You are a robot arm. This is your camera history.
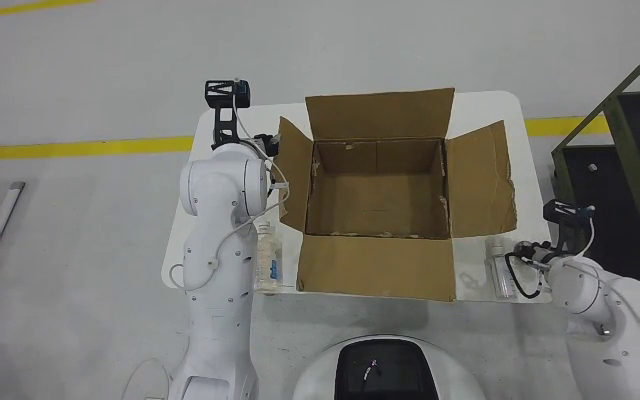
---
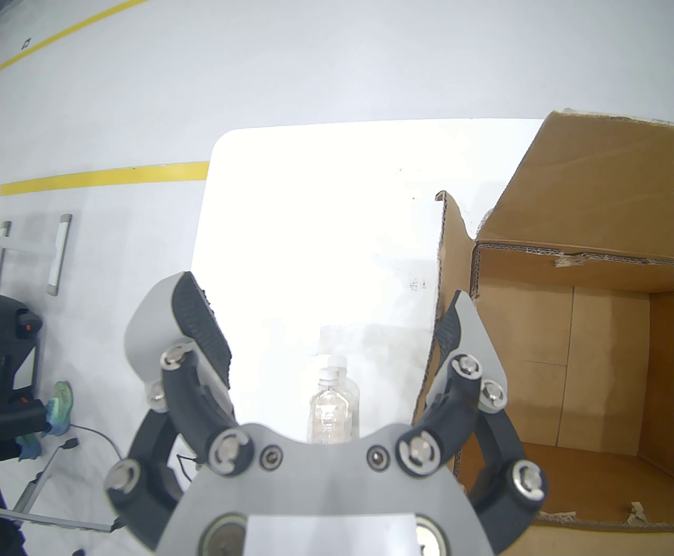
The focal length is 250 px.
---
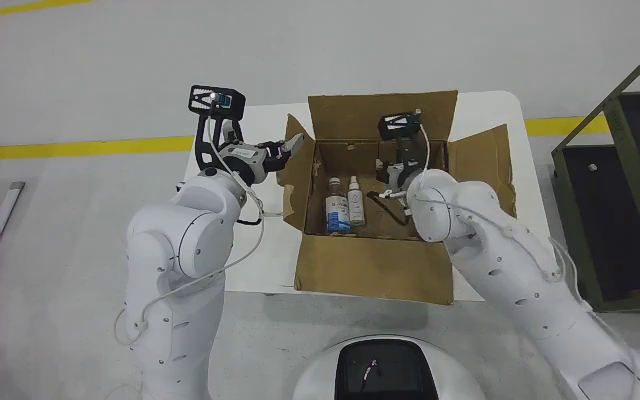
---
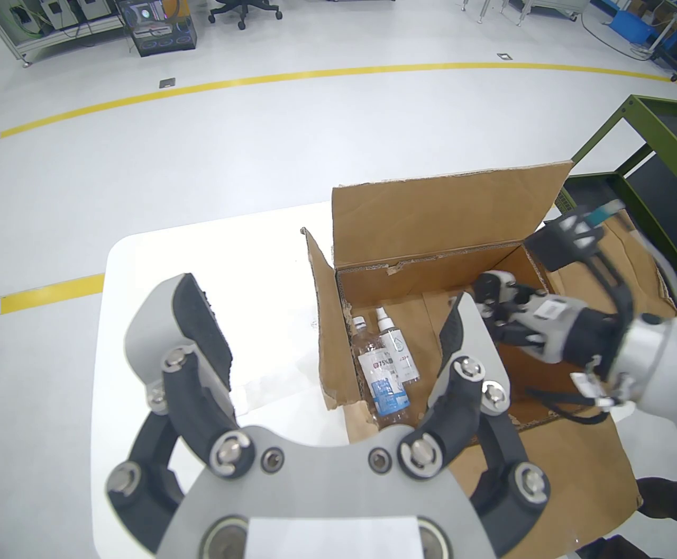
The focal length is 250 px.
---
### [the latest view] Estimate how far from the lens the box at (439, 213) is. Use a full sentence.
From where the picture was taken, the box at (439, 213) is about 0.30 m away.

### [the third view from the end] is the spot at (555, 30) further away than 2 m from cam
No.

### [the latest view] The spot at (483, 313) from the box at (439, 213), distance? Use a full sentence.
The segment joining the spot at (483, 313) and the box at (439, 213) has a length of 0.13 m.

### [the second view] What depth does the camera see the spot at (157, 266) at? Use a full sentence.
The distance between the lens and the spot at (157, 266) is 1.22 m.

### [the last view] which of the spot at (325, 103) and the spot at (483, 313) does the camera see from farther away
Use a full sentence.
From the camera's viewpoint, the farther of the spot at (325, 103) and the spot at (483, 313) is the spot at (325, 103).

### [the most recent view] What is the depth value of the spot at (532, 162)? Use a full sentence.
The spot at (532, 162) sits 1.59 m from the camera.

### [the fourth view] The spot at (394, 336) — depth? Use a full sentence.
The spot at (394, 336) appears at a camera distance of 0.43 m.

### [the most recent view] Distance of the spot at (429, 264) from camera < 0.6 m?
Yes.

